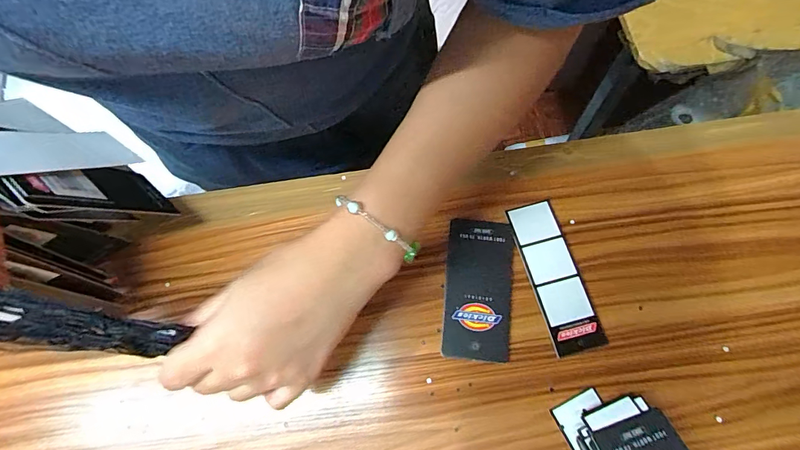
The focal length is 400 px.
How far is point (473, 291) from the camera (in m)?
0.313
